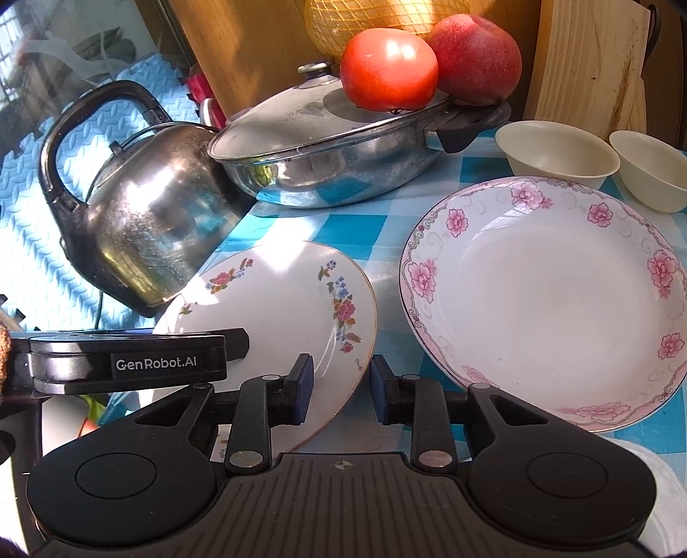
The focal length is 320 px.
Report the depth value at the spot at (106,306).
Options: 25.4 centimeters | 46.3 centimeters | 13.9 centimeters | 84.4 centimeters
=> 46.3 centimeters
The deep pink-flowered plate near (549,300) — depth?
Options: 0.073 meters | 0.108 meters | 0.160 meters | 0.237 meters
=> 0.160 meters
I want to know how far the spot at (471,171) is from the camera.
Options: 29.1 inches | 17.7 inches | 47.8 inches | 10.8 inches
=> 10.8 inches
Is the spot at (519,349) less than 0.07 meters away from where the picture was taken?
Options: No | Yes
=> No
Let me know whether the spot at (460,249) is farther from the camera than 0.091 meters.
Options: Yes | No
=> Yes
